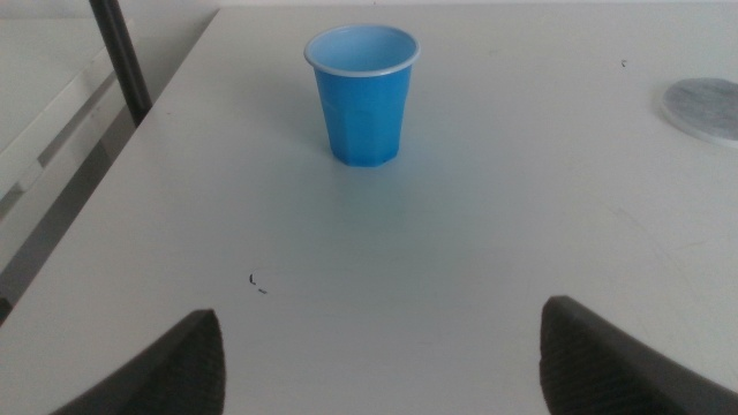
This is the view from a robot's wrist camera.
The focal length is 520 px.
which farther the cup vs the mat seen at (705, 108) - the mat
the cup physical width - 2.4 inches
